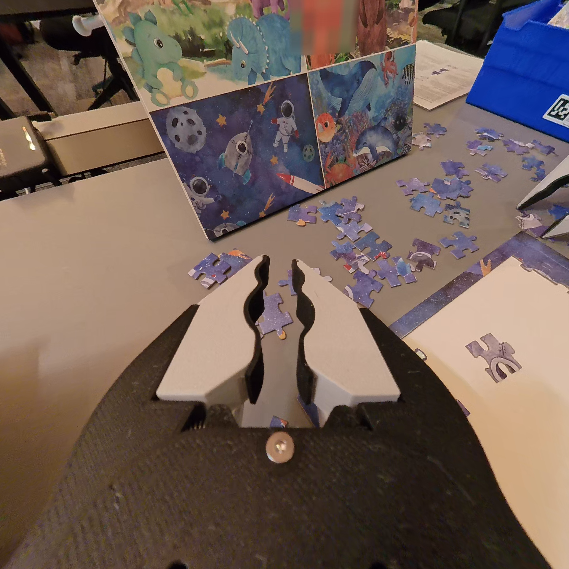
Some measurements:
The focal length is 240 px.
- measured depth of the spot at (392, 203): 28 centimeters.
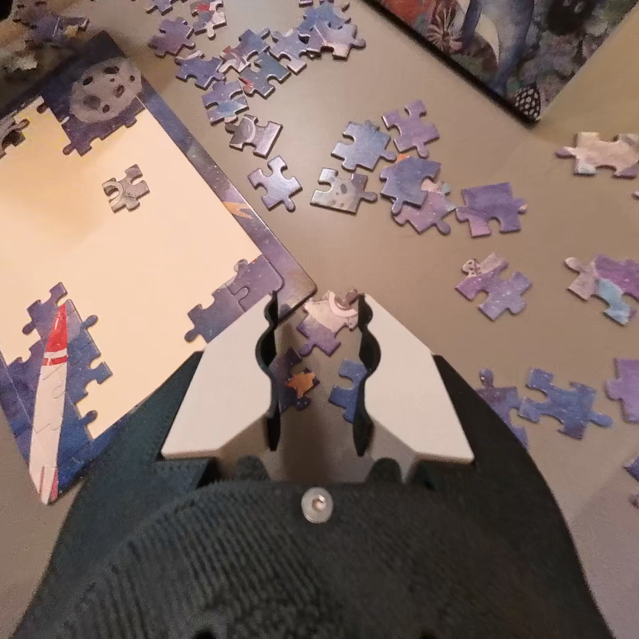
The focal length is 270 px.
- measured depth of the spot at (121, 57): 22 centimeters.
